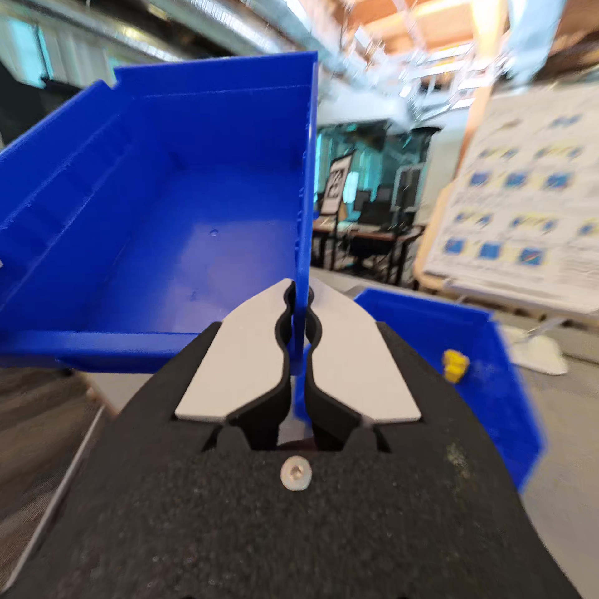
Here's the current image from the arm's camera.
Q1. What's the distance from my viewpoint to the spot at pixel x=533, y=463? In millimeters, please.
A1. Approximately 194 millimeters.

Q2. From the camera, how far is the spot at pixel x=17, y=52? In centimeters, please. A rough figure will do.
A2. About 312 centimeters.

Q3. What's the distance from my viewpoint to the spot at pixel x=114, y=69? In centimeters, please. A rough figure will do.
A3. Approximately 25 centimeters.

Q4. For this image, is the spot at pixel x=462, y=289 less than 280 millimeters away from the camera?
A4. no

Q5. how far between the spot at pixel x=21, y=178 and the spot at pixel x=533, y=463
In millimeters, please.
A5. Straight line: 433 millimeters.

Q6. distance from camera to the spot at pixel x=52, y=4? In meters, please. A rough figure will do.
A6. The depth is 2.74 meters.

